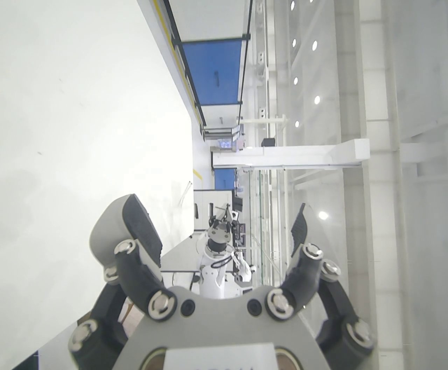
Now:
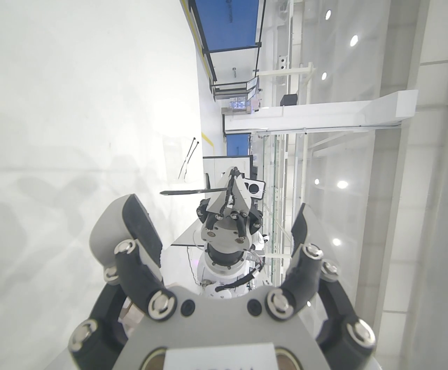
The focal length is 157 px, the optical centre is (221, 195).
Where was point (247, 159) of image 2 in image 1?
[230, 192]
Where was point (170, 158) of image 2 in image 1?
[172, 192]
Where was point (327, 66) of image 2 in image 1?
[299, 117]
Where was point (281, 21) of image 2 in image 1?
[259, 83]
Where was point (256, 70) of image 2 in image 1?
[240, 117]
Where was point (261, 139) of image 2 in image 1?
[246, 173]
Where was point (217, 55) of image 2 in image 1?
[207, 108]
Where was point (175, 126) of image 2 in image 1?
[176, 172]
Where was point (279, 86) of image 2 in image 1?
[260, 130]
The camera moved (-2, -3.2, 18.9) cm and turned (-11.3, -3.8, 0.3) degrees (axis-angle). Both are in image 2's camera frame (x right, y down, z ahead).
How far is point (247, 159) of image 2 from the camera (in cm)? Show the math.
In image 1: (230, 192)
Lens distortion: small
Corrected for the turn = (230, 192) rotated by (11.3, 3.8, -0.3) degrees = (241, 160)
Parallax in x = 241 - 247 = -6 px, too small to triangulate
Depth by eye ~ 107.4 cm
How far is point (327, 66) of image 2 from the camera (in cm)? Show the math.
In image 1: (299, 117)
Lens distortion: small
Corrected for the turn = (299, 117) rotated by (11.3, 3.8, -0.3) degrees = (324, 69)
Parallax in x = 324 - 327 = -3 px, too small to triangulate
Depth by eye ~ 409.6 cm
